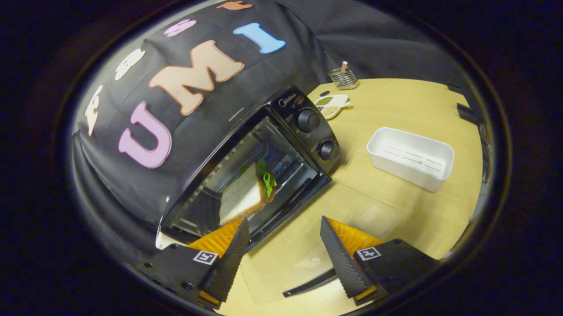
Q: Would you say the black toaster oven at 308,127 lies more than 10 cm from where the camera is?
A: yes
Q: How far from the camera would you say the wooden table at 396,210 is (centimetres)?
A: 16 cm
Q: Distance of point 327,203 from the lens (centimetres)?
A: 24 cm
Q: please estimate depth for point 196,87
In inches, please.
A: 17 in
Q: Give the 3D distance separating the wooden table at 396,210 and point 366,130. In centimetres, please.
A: 23 cm
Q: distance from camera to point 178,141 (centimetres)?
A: 50 cm
